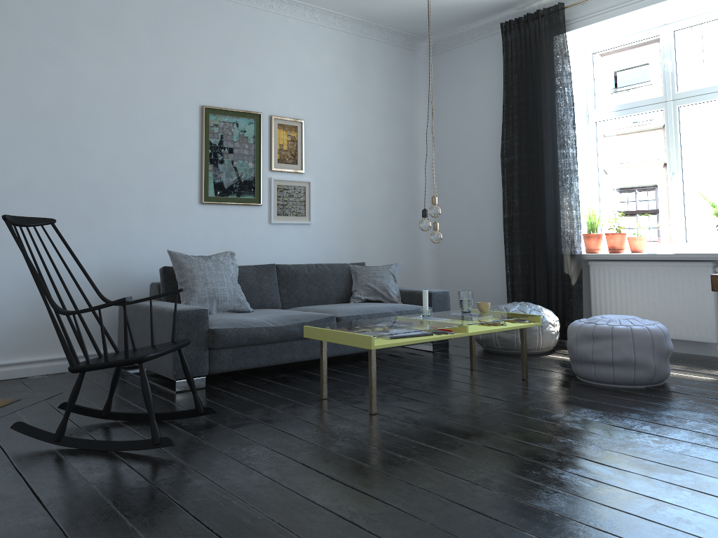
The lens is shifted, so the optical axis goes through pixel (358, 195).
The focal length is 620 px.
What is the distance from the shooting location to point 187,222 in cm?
495

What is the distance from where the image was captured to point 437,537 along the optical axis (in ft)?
5.79

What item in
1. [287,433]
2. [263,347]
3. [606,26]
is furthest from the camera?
[606,26]

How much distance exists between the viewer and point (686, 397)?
337 cm

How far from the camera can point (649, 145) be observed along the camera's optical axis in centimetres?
543

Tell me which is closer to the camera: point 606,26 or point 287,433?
point 287,433

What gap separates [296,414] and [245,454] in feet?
2.06

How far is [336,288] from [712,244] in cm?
308

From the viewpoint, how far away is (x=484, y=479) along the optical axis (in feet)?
7.23

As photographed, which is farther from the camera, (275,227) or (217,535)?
(275,227)

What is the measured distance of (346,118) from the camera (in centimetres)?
605

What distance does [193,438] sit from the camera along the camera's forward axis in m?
2.73

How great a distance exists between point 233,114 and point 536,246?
2.91m

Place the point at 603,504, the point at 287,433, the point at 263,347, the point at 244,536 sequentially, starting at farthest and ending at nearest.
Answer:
the point at 263,347, the point at 287,433, the point at 603,504, the point at 244,536

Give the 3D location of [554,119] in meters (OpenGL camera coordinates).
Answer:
(1.74, 0.68, -5.49)

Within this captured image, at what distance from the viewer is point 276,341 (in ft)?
13.2

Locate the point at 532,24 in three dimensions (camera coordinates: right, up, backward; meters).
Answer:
(1.60, 1.58, -5.70)

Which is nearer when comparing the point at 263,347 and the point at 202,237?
the point at 263,347

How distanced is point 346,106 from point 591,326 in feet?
10.6

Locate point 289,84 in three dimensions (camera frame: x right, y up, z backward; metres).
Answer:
(-0.64, 1.02, -5.66)

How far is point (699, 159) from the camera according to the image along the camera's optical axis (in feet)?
16.8

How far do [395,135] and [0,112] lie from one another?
3603 millimetres

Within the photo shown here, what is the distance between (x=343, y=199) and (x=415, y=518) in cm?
417
